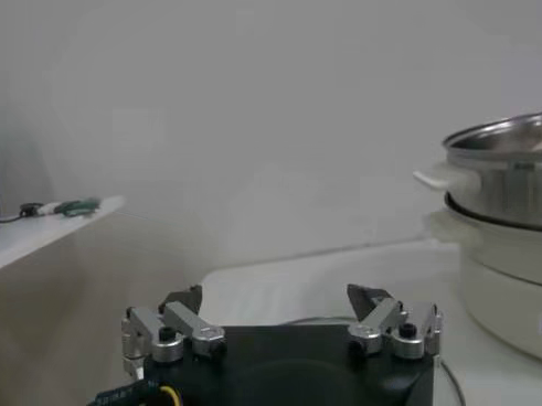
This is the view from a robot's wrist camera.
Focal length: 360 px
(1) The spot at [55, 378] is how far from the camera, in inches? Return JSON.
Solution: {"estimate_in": 36.0}
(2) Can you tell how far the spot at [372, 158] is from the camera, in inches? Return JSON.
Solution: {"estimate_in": 27.6}
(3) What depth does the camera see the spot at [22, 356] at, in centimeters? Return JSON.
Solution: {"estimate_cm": 91.0}
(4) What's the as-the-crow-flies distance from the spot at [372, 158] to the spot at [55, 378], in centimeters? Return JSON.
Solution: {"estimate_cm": 95.7}
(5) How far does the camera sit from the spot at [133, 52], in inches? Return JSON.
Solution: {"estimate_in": 27.6}
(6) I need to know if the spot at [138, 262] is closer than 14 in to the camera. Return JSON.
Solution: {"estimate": false}
